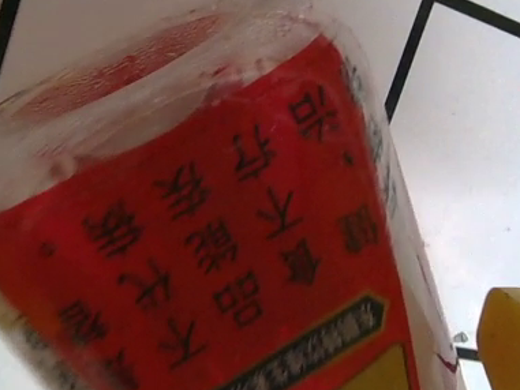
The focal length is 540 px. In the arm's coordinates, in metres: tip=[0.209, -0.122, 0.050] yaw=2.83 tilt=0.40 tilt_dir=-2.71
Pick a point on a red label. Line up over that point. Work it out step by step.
Red label: pixel (213, 259)
Spot straight below the gripper: (216, 312)
Offset right in the picture: about -0.007 m
Offset up in the picture: about 0.021 m
Picture right, in the arm's axes = (cos(yaw), sin(yaw)) = (cos(2.83), sin(2.83)) = (-0.952, 0.307)
Picture up, in the arm's axes = (-sin(yaw), cos(yaw)) = (-0.307, -0.952)
Move = offset right * picture right + offset up * picture up = -0.007 * (-0.952, 0.307) + 0.021 * (-0.307, -0.952) = (0.000, -0.022) m
Goal = tip + move = (0.209, -0.122) + (0.000, -0.022) = (0.209, -0.144) m
Distance to move = sqrt(0.000^2 + (-0.022)^2) = 0.022 m
Lined up already (within 0.02 m)? 0.022 >= 0.02, so no
